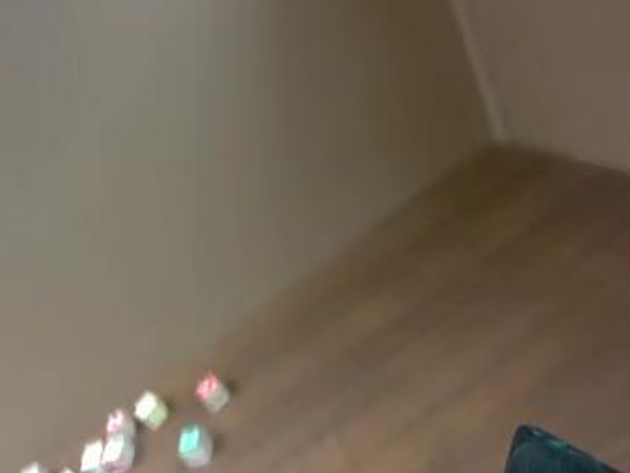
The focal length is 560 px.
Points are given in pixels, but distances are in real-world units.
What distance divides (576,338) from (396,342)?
0.190 m

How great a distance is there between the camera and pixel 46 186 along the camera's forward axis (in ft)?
2.197

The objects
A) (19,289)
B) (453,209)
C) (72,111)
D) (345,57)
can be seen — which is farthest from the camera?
(453,209)

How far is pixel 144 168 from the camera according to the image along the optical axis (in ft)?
2.345

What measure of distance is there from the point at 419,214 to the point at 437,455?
40.6cm

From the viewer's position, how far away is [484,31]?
815 mm

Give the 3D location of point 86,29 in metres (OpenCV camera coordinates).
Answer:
(-0.272, -0.247, 0.632)

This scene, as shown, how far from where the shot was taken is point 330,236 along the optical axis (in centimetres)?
87.2

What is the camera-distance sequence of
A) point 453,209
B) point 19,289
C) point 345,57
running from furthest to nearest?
point 453,209 > point 345,57 > point 19,289

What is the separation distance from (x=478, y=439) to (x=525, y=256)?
25.2 cm

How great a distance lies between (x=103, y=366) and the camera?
787mm

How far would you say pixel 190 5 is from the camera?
673mm

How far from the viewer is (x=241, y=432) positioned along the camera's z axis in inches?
26.56

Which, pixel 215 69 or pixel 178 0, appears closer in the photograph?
pixel 178 0

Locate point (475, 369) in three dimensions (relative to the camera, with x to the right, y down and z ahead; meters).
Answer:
(0.166, 0.140, 0.606)

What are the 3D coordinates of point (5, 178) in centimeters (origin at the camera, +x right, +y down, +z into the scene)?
(-38.4, -7.3, 64.5)

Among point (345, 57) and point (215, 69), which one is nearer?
point (215, 69)

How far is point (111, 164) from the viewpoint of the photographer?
69.5cm

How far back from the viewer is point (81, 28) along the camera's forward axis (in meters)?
0.629

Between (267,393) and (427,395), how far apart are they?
211 mm

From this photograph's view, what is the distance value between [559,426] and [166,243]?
51.5 cm

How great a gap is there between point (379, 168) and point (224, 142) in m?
0.250

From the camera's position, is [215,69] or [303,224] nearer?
[215,69]
